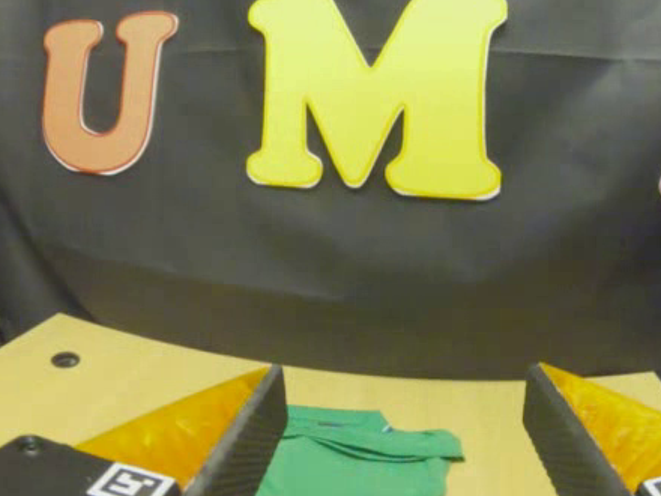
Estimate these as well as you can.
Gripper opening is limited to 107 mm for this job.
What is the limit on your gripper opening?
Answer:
107 mm
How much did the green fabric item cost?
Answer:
Can't tell from the photo.
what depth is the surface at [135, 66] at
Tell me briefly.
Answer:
667 mm from the camera.
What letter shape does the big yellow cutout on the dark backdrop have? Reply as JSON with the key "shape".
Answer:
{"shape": "M"}
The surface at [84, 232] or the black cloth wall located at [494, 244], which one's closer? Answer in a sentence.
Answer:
The black cloth wall located at [494, 244] is closer.
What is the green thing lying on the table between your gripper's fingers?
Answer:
It is a piece of green fabric that looks like a folded garment.
